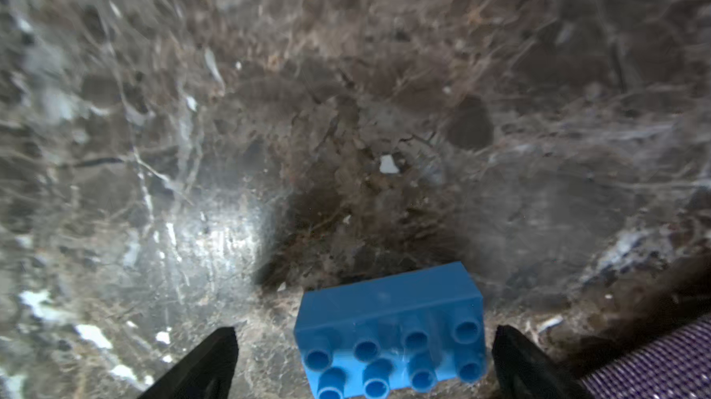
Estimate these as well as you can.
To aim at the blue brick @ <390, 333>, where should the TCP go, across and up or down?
right by 0.9 centimetres, up by 0.6 centimetres
